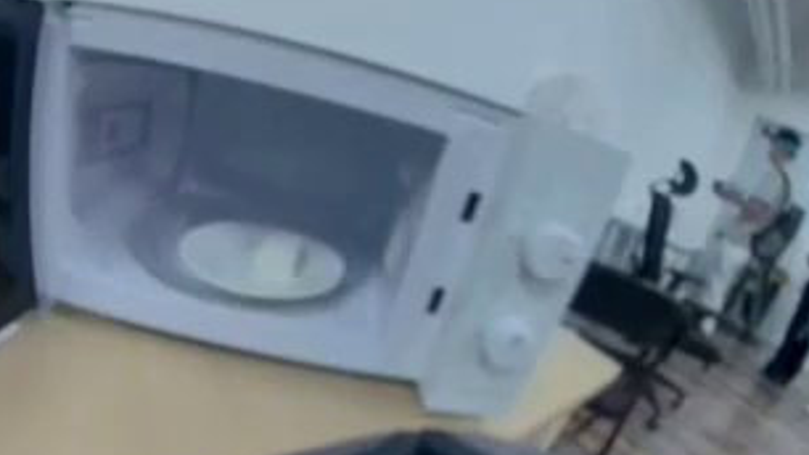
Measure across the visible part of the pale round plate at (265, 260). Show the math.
Physical size ≈ 15.2 cm
Edge pixels: (175, 249), (342, 277)
Size in pixels = √((342 - 175)² + (277 - 249)²) = 169 px
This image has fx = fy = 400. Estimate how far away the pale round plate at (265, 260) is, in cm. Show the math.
Distance from the camera = focal length · physical size / size in pixels = 400 · 15.2 / 169 = 36.0 cm
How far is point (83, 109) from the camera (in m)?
0.248
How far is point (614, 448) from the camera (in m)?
1.366
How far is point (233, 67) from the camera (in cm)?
23.1
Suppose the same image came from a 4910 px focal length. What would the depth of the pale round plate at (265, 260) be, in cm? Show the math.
Distance from the camera = focal length · physical size / size in pixels = 4910 · 15.2 / 169 = 441.6 cm
